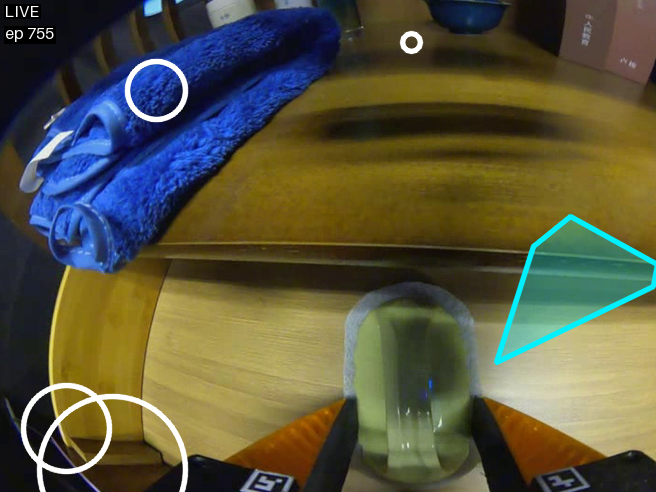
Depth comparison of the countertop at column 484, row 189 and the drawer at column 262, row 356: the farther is the drawer.
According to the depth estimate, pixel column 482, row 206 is 7.2 centimetres from the camera.
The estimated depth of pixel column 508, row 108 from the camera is 9.5 centimetres.
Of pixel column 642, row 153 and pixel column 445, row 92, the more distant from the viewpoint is pixel column 445, row 92.
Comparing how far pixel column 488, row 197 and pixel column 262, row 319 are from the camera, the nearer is pixel column 488, row 197.
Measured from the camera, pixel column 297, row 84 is 13.6 centimetres away.
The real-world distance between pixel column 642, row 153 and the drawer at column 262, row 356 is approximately 25.0 centimetres.
